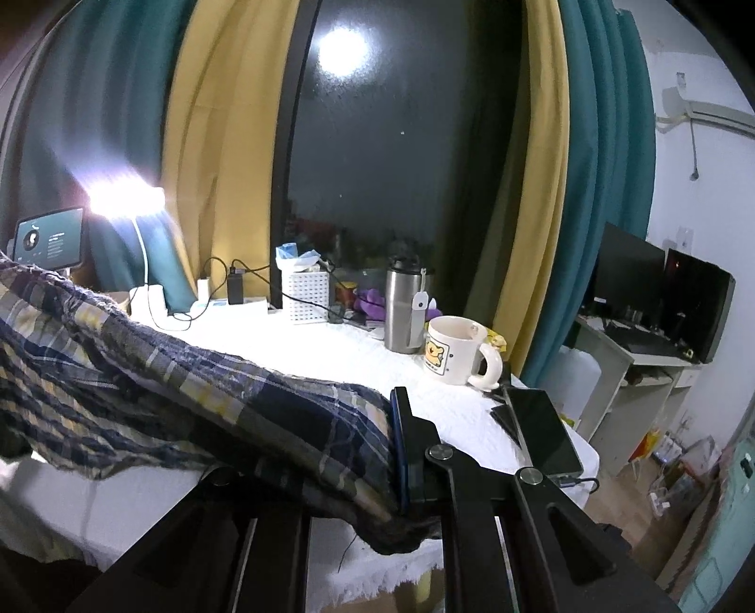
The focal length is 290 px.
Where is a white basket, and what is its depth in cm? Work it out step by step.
Pixel: (305, 286)
Endpoints: (282, 298), (328, 297)
Size in the image = √((328 - 282)² + (298 - 297)²) = 46 px
True size ≈ 9.8 cm
Depth = focal length × true size / size in the image = 290 × 9.8 / 46 = 61.8 cm
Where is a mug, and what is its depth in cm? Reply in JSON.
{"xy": [454, 339], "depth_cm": 41.6}
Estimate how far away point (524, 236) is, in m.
0.64
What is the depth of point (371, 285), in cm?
73.3
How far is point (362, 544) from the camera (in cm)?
19.9
